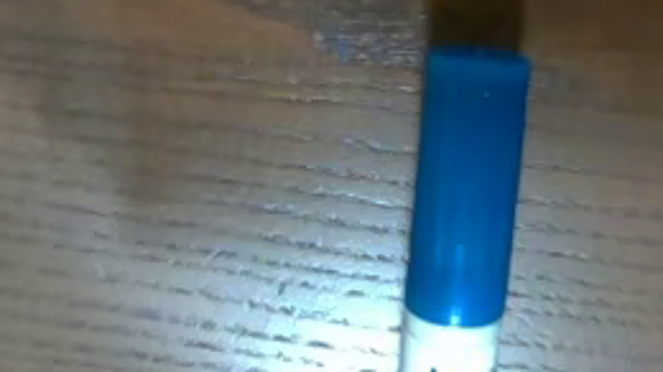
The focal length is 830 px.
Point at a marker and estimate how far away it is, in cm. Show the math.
Location: (473, 118)
Opposite edges: (404, 337), (496, 345)
Span in the image = √((496 - 404)² + (345 - 337)²) = 92 px
Real span ≈ 1.3 cm
Distance = focal length × real span / span in the image = 830 × 1.3 / 92 = 11.7 cm
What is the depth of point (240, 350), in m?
0.137
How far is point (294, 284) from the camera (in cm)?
13.3
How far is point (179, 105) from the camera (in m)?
0.124
